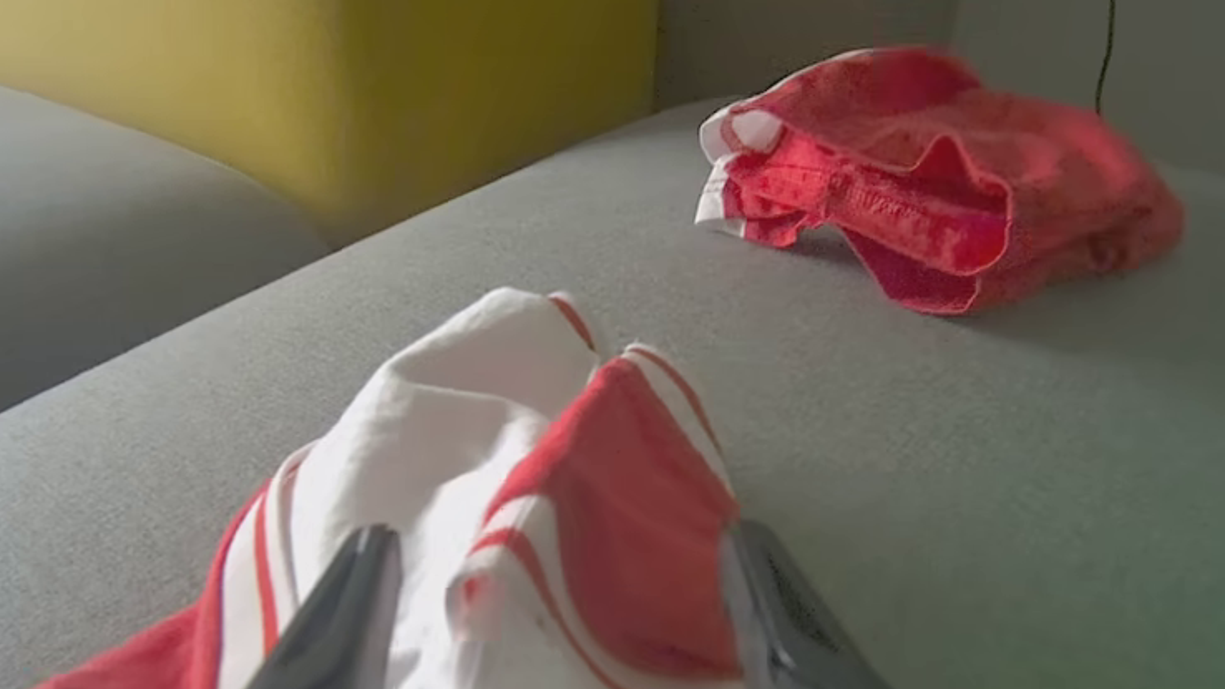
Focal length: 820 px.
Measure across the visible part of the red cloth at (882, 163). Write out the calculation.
Actual size ≈ 17.3 cm
Edge pixels: (732, 105), (1137, 263)
Size in the image = sqrt((1137 - 732)^2 + (263 - 105)^2) = 435 px
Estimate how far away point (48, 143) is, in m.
0.612
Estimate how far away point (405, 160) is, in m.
0.564
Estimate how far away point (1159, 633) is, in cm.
19.2
